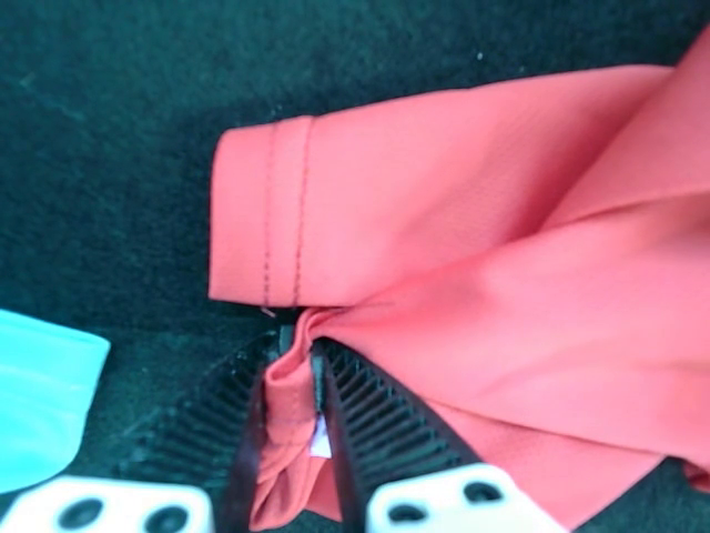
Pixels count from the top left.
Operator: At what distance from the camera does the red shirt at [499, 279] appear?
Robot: 128 mm.
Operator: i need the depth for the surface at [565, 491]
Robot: 144 mm.
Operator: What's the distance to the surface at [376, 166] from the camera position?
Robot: 136 mm.
